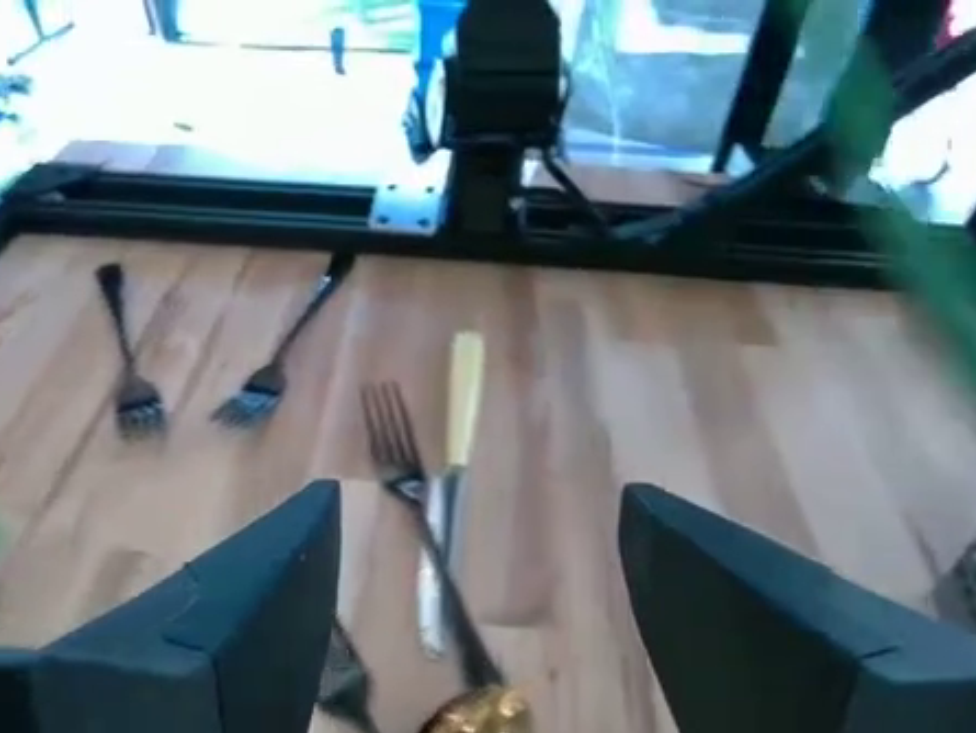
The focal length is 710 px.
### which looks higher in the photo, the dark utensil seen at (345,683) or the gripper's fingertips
In the photo, the gripper's fingertips appear higher than the dark utensil seen at (345,683).

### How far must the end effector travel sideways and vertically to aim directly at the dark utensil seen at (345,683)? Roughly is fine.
1 inch to the left and 6 inches down in the end effector's frame.

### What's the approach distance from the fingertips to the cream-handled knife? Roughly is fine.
14 inches in the pointing direction.

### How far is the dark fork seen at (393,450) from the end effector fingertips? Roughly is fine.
That's about 12 inches.

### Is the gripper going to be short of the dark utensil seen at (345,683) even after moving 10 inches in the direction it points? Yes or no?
no

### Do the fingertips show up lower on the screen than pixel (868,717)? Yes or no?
No.

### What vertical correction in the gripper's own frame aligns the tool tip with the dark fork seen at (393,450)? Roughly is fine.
In gripper coordinates, the vertical correction needed to align with the dark fork seen at (393,450) is 4 inches down.

